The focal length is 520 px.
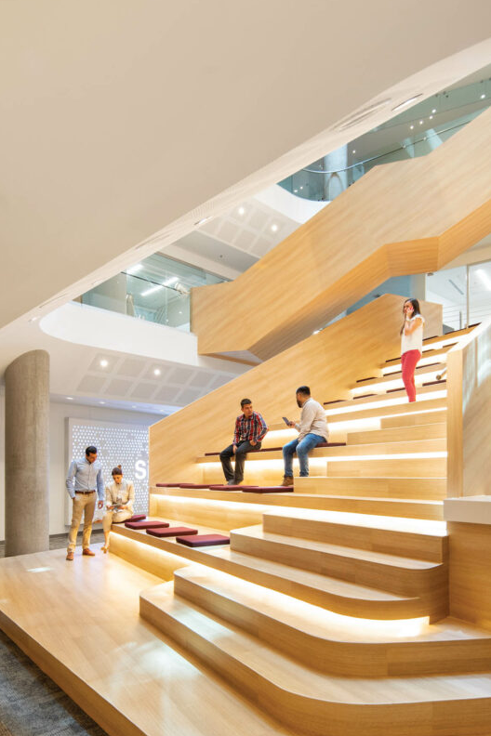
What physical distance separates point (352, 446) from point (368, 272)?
4.63 meters

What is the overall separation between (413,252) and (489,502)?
6.57m

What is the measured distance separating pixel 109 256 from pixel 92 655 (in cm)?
290

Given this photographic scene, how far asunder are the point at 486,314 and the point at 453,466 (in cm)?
906

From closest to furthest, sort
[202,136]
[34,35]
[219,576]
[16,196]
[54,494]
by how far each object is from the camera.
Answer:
1. [34,35]
2. [202,136]
3. [16,196]
4. [219,576]
5. [54,494]

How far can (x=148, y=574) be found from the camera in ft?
20.2

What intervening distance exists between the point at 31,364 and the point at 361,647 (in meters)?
7.51

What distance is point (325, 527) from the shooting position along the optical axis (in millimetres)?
3853

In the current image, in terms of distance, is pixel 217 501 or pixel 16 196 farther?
pixel 217 501

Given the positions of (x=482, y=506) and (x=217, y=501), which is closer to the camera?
(x=482, y=506)

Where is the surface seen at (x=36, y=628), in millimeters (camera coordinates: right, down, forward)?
(-1734, 2170, 4240)

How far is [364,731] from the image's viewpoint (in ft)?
7.46

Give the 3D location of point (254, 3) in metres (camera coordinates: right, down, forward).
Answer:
(0.03, -1.29, 1.91)

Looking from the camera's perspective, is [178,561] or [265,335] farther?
[265,335]

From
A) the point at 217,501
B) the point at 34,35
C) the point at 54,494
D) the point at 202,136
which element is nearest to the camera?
the point at 34,35

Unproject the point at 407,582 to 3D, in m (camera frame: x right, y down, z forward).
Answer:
(0.94, 1.25, 2.93)

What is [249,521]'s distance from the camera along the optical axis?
5.53 metres

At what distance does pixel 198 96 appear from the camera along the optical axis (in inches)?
93.5

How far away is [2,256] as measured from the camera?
400cm

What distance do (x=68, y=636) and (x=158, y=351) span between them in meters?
6.54

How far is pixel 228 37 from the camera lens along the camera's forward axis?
2.06 metres

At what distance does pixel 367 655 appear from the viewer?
8.47 feet

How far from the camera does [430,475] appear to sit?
4.21 meters
